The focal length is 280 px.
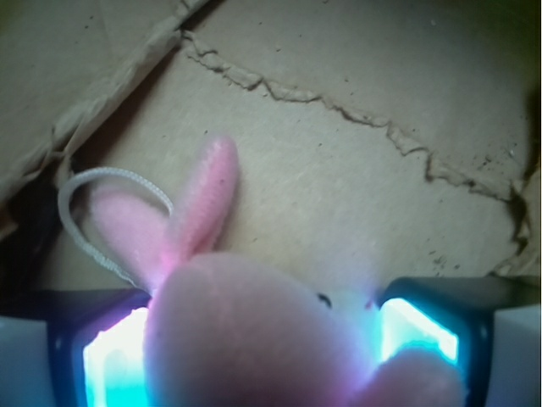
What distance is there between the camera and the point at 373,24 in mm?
86

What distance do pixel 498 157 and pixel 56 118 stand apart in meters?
0.122

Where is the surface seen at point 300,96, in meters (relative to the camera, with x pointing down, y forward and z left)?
(-0.031, 0.077, -0.012)

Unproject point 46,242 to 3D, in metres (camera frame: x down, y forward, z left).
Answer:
(0.009, 0.064, 0.051)

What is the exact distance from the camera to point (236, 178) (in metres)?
0.068

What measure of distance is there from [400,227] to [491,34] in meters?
0.079

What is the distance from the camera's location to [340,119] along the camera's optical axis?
0.249 ft

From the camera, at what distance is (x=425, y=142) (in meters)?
0.074

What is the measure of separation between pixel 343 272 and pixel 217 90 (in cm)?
5.8

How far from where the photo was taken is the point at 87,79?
0.075m

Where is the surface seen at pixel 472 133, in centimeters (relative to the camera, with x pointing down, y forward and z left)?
(-2.1, 7.5, -6.1)

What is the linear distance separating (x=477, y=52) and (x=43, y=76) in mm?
135

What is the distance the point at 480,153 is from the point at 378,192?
0.110 feet

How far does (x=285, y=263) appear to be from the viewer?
0.064 m

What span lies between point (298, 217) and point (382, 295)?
25 millimetres

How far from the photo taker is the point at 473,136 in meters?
0.075

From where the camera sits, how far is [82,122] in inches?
2.56

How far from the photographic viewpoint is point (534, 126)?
7.5cm
